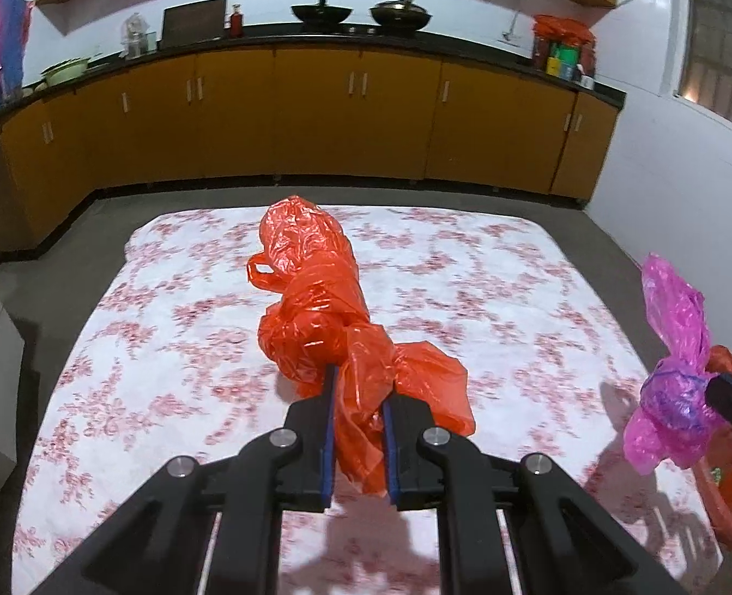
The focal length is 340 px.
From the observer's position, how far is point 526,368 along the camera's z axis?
248 millimetres

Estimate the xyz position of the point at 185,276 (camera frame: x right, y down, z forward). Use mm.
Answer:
(-178, -21, 297)

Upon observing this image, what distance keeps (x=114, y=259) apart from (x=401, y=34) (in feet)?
5.588

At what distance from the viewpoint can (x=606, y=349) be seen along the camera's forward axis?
0.881ft

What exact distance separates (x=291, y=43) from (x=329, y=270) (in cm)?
147.8

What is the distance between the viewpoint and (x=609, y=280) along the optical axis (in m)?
1.258

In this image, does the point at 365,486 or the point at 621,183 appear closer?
the point at 365,486

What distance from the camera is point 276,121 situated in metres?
1.342

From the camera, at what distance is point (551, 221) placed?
1.609 metres

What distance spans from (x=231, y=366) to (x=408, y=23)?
1730 millimetres

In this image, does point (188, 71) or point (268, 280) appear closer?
point (268, 280)

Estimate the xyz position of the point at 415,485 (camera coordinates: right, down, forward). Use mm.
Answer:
(11, 40, 63)

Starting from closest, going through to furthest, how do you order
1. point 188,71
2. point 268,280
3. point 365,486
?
point 365,486
point 268,280
point 188,71

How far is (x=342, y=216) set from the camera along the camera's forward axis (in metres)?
0.396

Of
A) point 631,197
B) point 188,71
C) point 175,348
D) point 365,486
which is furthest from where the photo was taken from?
point 631,197

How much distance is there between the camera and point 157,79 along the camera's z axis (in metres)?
1.076

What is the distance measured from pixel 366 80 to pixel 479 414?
4.822 feet

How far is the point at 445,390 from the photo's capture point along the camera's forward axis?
108mm

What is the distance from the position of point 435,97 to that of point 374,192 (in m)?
0.565

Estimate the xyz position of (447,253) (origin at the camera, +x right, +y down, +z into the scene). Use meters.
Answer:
(0.089, -0.048, 0.360)

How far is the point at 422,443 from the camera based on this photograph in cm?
7.2

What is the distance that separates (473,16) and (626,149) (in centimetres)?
120.9

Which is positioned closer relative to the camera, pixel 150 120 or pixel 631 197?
pixel 150 120
